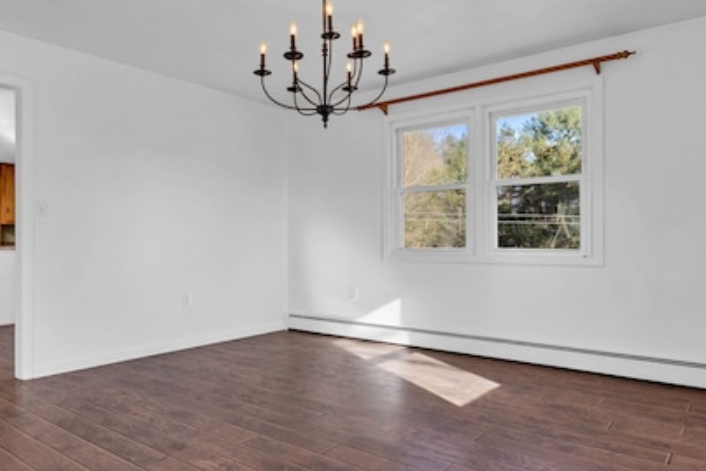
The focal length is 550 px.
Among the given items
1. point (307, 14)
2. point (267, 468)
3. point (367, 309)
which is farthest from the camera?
point (367, 309)

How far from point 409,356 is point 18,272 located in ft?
10.4

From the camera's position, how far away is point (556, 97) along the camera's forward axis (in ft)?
14.7

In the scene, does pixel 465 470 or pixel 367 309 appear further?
pixel 367 309

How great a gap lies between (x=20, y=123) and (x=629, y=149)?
4.43 metres

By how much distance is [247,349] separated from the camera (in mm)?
5044

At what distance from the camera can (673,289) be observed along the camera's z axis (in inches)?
156

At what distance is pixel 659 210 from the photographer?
4.02 metres

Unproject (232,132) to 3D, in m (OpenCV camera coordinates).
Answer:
(-1.23, -1.05, 5.50)

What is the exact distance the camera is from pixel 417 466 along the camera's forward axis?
2.53 m

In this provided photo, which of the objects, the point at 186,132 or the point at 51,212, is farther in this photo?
the point at 186,132

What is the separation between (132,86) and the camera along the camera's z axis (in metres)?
4.56

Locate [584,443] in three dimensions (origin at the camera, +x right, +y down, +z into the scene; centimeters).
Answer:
(115, 105, 286)

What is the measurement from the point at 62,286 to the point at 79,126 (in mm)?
1254

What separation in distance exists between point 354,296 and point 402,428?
2.61 meters

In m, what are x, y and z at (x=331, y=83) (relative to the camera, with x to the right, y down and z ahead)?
(-0.21, -1.45, 5.22)

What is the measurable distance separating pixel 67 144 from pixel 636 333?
4465 millimetres

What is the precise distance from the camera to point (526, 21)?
386cm

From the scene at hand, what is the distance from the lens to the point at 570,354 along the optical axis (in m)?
4.38

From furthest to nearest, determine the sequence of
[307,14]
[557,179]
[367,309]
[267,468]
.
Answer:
[367,309], [557,179], [307,14], [267,468]

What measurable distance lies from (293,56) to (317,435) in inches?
76.0

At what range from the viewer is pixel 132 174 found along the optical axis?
4.57 metres
